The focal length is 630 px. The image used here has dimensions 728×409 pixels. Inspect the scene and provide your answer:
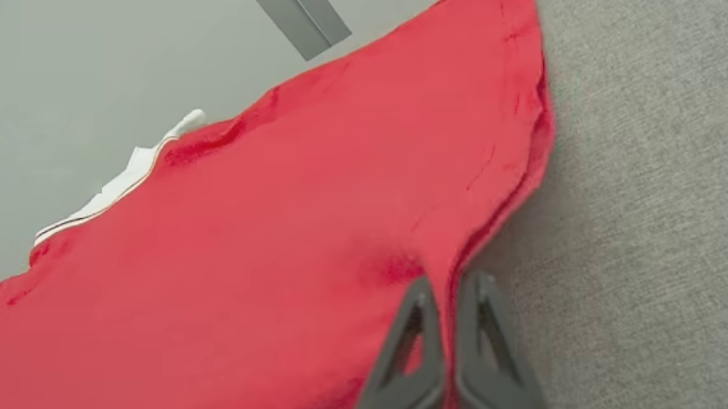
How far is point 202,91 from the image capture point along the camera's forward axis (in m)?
0.867

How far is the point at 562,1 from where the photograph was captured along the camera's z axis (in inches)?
12.21

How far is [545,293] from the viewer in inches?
7.97

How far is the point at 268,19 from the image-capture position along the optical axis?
0.798 m

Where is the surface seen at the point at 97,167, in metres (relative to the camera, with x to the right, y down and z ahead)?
(-0.386, -0.053, 0.962)

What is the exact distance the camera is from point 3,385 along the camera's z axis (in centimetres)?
27.3

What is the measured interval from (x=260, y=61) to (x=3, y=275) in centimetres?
39.9

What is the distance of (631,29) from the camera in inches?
10.35

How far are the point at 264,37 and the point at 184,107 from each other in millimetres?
161

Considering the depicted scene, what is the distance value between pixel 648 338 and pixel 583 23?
0.168 m

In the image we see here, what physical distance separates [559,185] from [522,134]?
0.023m

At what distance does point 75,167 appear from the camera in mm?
966

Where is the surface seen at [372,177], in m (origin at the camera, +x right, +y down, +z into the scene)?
(0.004, -0.011, 0.251)

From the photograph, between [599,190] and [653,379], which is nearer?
[653,379]

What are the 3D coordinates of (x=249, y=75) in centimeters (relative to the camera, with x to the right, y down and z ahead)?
(-14.7, -16.8, 84.9)

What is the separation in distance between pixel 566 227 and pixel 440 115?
82 mm

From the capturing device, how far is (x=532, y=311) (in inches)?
7.92

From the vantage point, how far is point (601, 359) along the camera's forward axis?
0.583 feet
